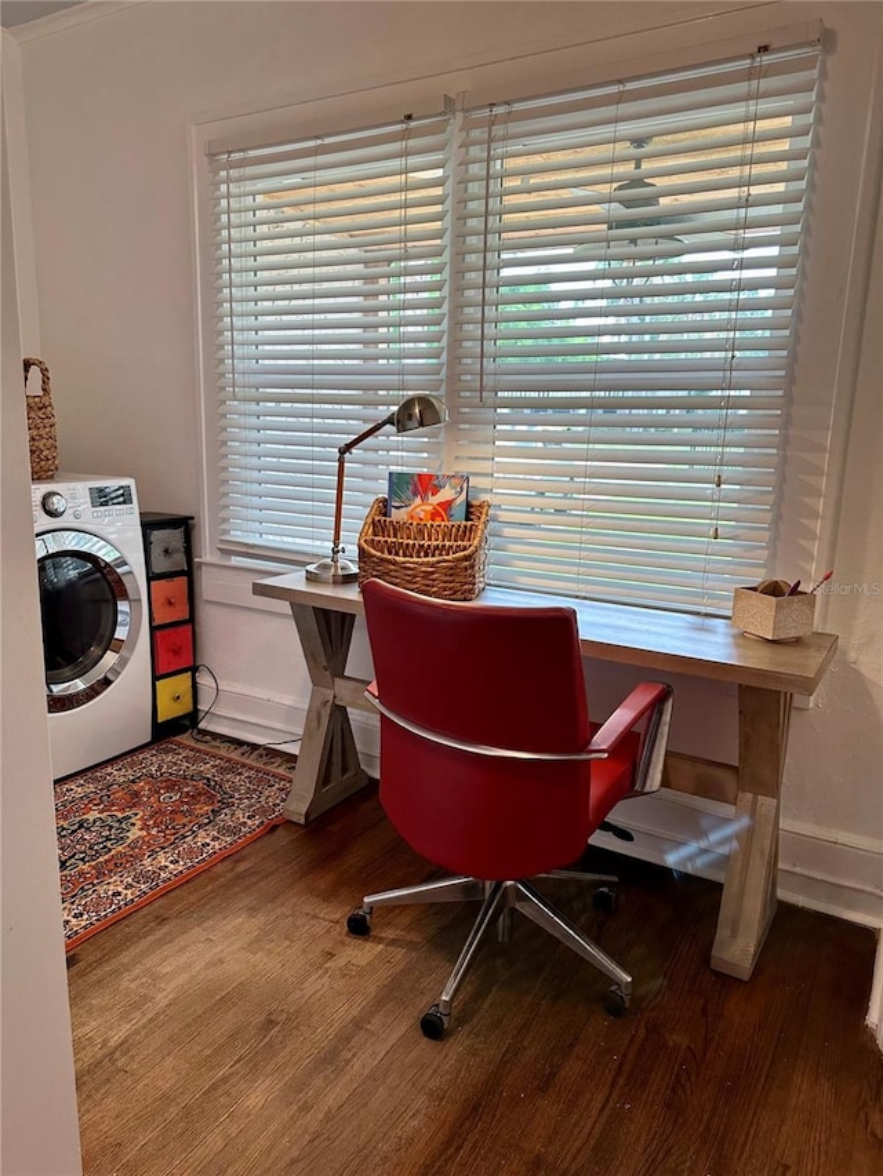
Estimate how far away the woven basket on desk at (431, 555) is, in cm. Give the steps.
Edge pixels: (357, 549), (486, 549)
True size ≈ 35.8 cm
Apparent size = 486 - 357 = 129 px
Focal length ≈ 800 px
Distance from the camera = focal length × true size / apparent size = 800 × 35.8 / 129 = 222.0 cm
